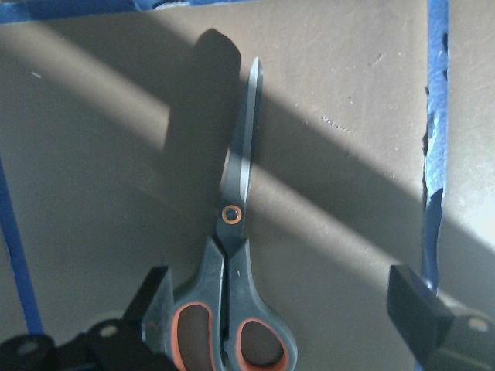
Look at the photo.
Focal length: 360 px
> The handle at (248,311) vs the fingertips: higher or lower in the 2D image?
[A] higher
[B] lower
[B] lower
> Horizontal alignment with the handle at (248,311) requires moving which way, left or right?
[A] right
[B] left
[B] left
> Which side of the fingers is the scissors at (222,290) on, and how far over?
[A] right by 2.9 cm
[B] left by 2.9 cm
[B] left by 2.9 cm
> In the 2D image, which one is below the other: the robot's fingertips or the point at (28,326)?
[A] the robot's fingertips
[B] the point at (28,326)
[B] the point at (28,326)
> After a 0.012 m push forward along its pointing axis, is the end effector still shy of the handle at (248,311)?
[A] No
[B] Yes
[B] Yes
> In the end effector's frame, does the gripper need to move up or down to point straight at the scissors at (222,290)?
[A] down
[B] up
[A] down
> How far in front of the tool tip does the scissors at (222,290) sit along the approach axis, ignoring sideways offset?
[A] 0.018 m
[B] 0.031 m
[B] 0.031 m
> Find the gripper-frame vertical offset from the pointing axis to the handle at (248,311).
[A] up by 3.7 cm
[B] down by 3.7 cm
[B] down by 3.7 cm
